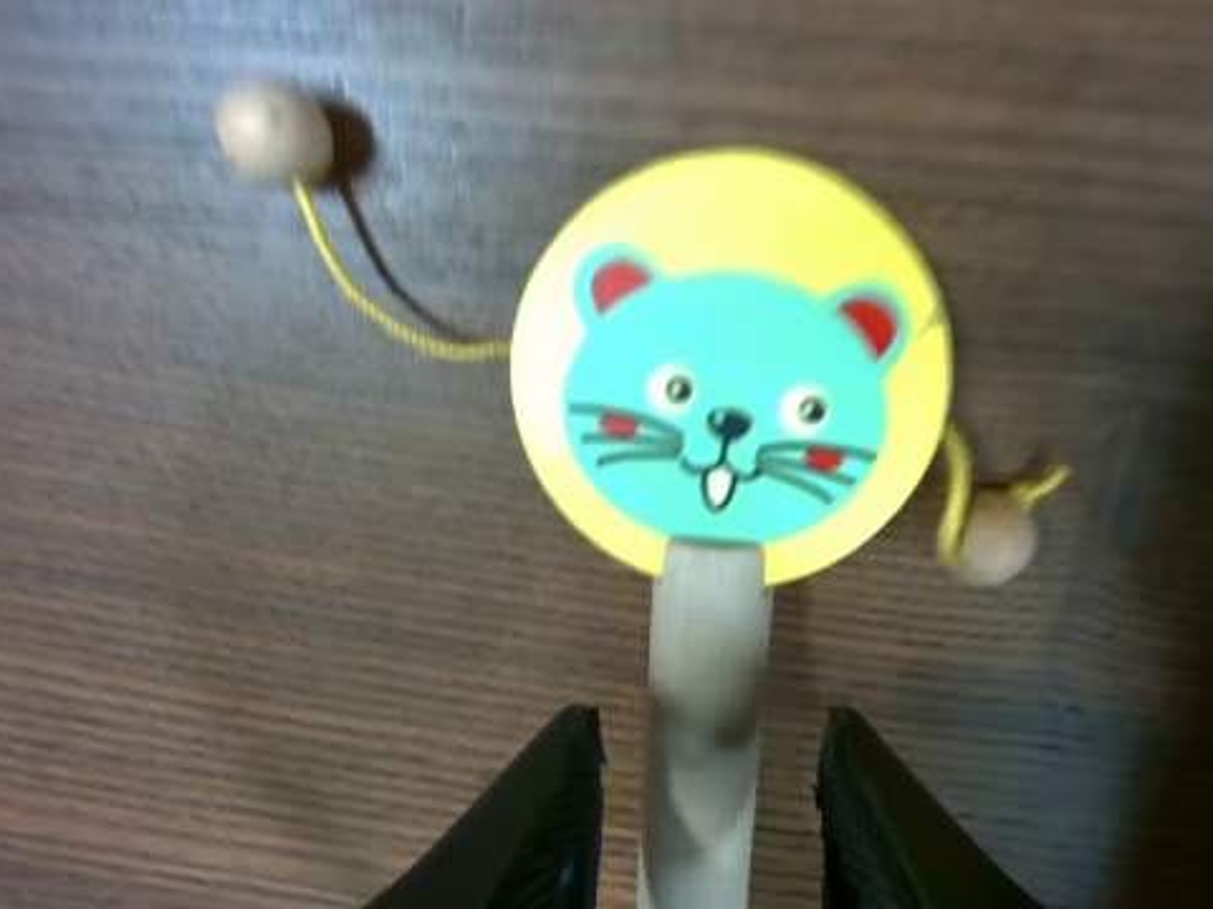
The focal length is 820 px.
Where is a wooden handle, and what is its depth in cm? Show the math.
Location: (711, 645)
Endpoints: (650, 724), (758, 729)
Apparent span = sqrt((758 - 650)^2 + (729 - 724)^2) = 108 px
Physical span: about 1.3 cm
Depth = focal length * physical span / apparent span = 820 * 1.3 / 108 = 9.9 cm
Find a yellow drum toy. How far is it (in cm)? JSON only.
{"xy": [729, 367], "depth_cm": 9.5}
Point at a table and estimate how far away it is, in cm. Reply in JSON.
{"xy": [135, 556], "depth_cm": 11.4}
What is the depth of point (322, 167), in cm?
9.7
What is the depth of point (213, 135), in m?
0.099
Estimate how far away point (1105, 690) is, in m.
0.114
